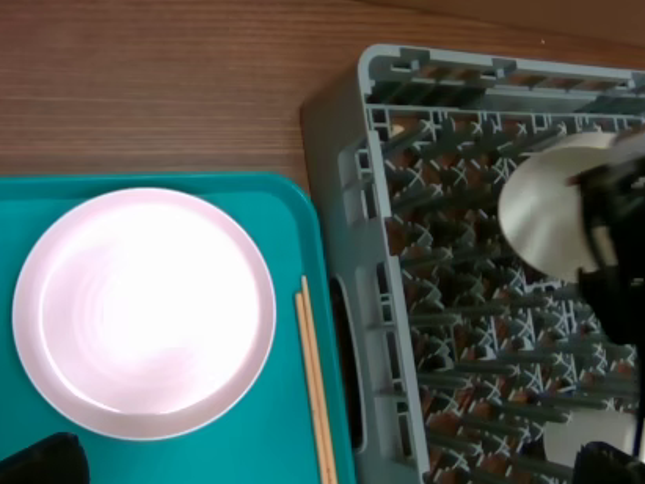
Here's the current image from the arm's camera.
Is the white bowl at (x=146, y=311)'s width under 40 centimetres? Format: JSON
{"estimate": true}
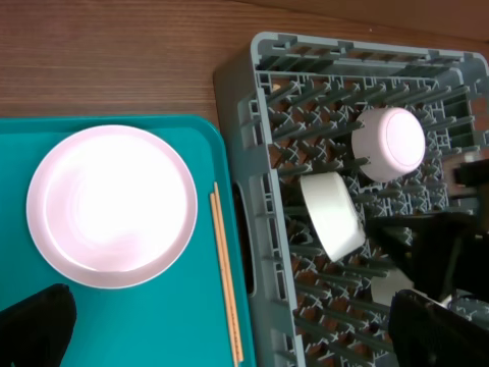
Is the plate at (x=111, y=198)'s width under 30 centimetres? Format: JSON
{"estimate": true}
